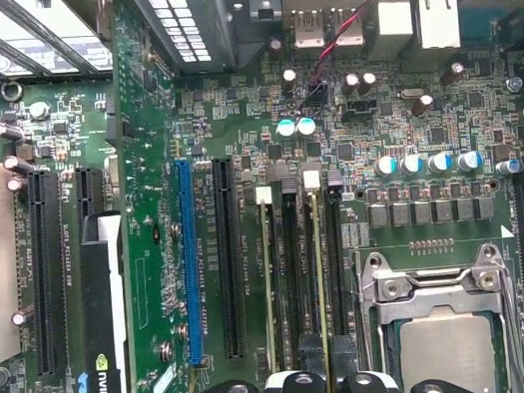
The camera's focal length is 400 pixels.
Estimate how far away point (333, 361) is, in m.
0.135
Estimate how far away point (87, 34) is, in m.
0.156
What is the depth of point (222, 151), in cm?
18.7
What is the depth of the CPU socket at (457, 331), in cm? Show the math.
True span ≈ 7.5 cm
Opposite edges: (363, 339), (518, 327)
Span in pixels = √((518 − 363)² + (339 − 327)²) = 155 px
Distance from the camera = focal length × true span / span in pixels = 400 × 7.5 / 155 = 19.4 cm
